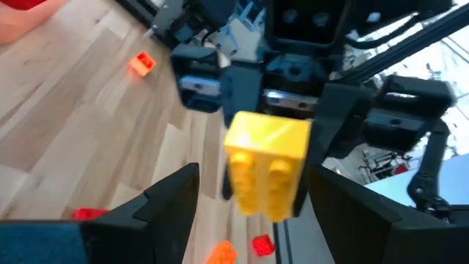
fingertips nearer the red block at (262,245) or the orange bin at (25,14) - the orange bin
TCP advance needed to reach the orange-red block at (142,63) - 33.7 cm
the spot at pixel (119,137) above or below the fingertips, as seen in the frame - above
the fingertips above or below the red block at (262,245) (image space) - above
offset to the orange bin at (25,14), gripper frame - left: 23.5 cm; up: 9.0 cm; forward: 18.2 cm
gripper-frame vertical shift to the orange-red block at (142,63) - up: 3.1 cm
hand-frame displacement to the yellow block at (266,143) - right: 0.3 cm; up: 1.5 cm; forward: 0.2 cm
